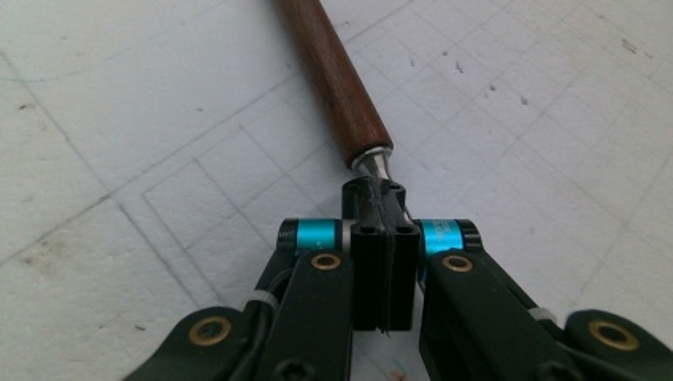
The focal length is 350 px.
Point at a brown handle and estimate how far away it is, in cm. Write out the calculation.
Pixel: (357, 130)
Edges: (314, 83), (352, 66)
Apparent size = sqrt((352 - 314)**2 + (83 - 66)**2) = 42 px
Actual size ~ 1.2 cm
Depth = focal length * actual size / apparent size = 350 * 1.2 / 42 = 10.0 cm
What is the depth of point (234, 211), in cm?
10.9
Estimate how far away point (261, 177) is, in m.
0.115
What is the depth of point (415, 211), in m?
0.116
